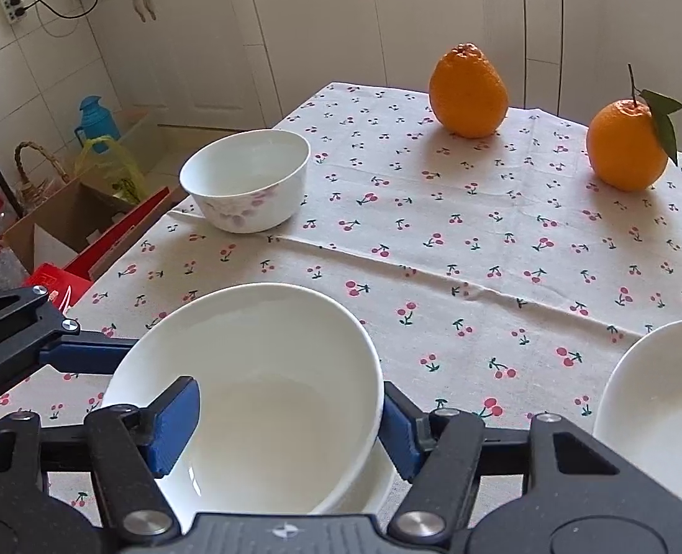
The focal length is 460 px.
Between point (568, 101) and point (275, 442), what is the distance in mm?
1075

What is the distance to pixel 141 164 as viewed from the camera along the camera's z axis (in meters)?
1.615

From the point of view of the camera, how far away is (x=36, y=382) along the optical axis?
289mm

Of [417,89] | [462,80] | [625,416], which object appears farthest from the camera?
[417,89]

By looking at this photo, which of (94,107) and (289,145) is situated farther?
(94,107)

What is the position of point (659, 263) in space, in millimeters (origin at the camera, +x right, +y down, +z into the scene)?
(253, -11, 302)

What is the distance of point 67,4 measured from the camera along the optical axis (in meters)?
1.328

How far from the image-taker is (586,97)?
91.2cm

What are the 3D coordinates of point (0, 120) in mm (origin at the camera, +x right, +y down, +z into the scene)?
(-1219, -587, 1282)

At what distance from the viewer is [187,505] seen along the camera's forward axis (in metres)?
0.143

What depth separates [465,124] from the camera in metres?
0.428

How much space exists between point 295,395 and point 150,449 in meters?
0.081

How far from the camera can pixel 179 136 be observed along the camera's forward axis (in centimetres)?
170.0

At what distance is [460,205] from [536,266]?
88mm

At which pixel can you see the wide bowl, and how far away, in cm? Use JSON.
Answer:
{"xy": [251, 390], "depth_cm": 17.5}

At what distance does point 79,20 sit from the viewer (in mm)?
1414

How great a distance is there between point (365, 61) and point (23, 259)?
1008 millimetres

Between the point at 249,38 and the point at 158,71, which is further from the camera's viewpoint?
the point at 158,71
